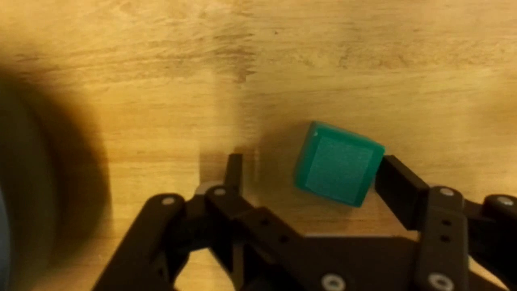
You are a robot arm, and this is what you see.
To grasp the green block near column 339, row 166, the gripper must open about 35 millimetres.
